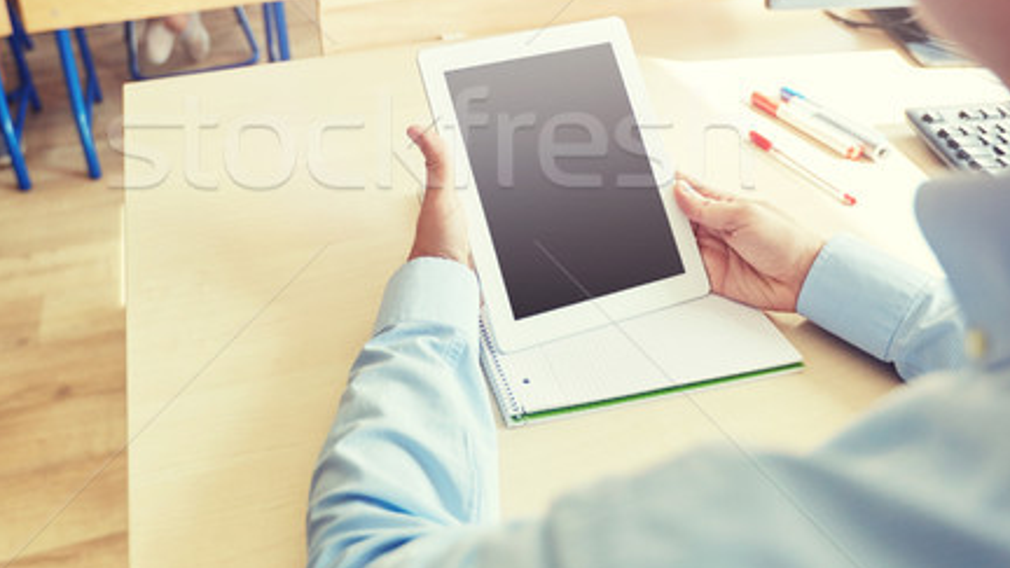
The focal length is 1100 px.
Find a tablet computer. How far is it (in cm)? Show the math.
Pixel: (562, 181)
Endpoints: (510, 36), (611, 321)
Size in the image = √((611 − 510)² + (321 − 36)²) = 302 px
Real size ≈ 22.9 cm
Distance = focal length × real size / size in the image = 1100 × 22.9 / 302 = 83.4 cm
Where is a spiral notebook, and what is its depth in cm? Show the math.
Pixel: (637, 358)
Endpoints: (489, 384), (782, 335)
Size in the image = √((782 − 489)² + (384 − 335)²) = 297 px
Real size ≈ 20.5 cm
Distance = focal length × real size / size in the image = 1100 × 20.5 / 297 = 75.9 cm
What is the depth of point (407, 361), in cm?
70.2
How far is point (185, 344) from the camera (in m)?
0.810
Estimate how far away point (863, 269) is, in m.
0.770
